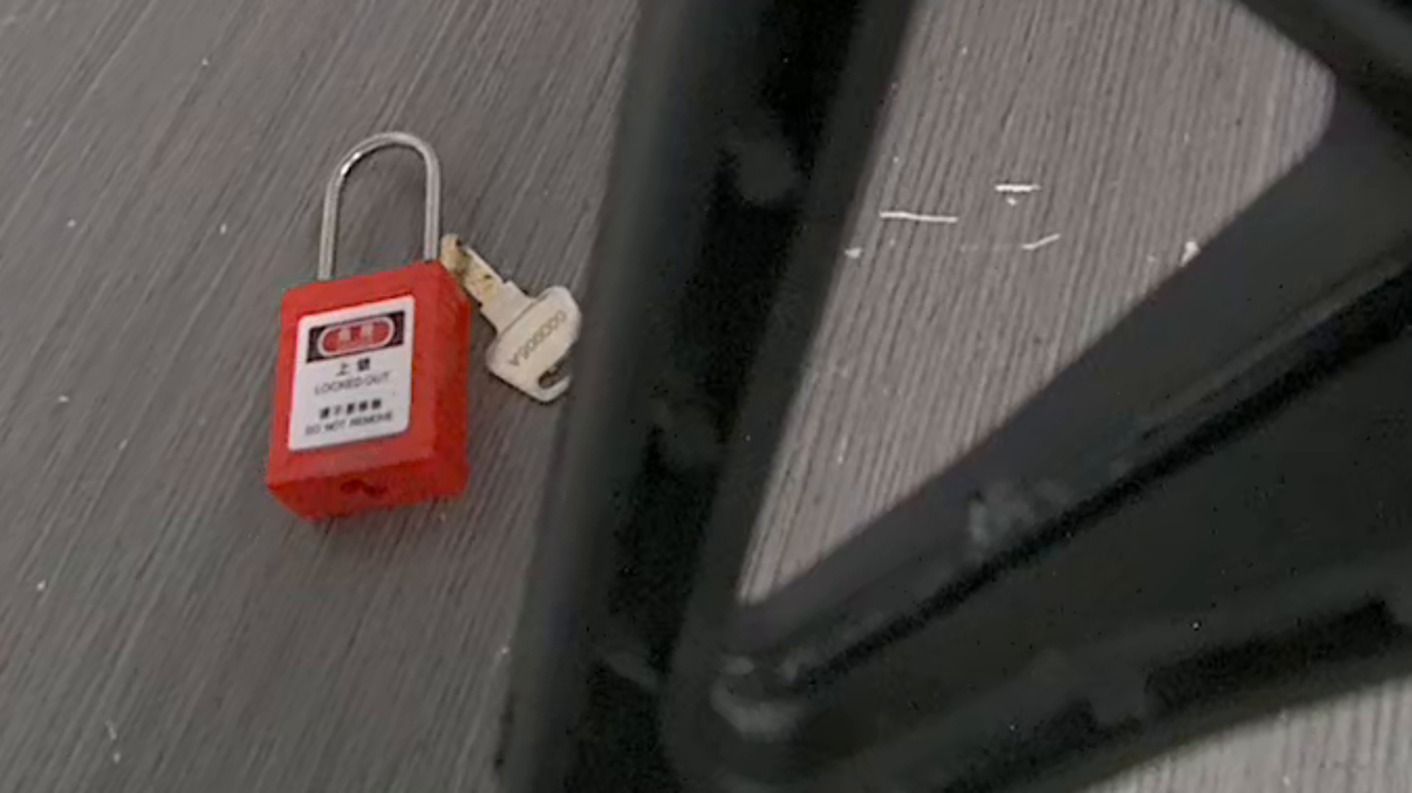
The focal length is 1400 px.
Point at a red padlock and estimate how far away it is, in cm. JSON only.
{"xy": [379, 332], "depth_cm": 30.5}
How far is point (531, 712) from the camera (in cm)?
7.5
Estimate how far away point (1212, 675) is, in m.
0.070
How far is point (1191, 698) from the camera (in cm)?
7.0
